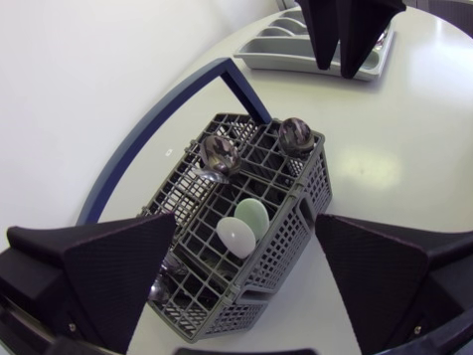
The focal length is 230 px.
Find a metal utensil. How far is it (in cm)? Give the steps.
Position in the image: (295, 132)
Endpoints: (297, 118), (297, 157)
Size in pixels = 157 - 118 = 39 px
Physical size: about 3.5 cm
Depth = focal length * physical size / size in pixels = 230 * 3.5 / 39 = 20.6 cm
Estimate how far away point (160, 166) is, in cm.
47.9
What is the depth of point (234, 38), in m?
0.76
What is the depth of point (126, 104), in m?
0.64
